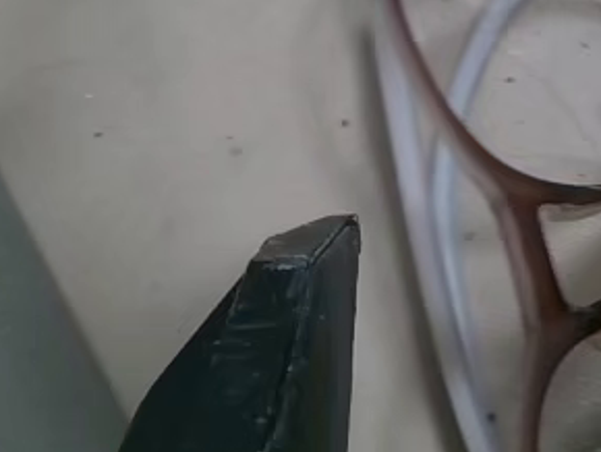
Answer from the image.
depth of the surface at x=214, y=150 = 14 cm
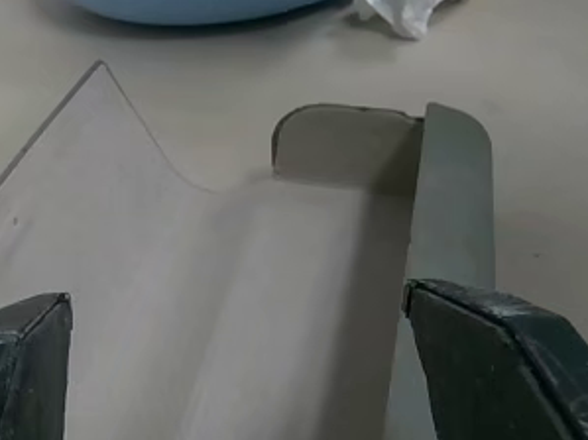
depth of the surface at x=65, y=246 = 19 cm
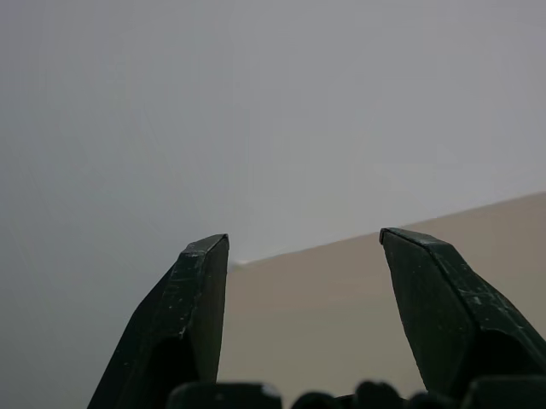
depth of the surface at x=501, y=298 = 6 cm
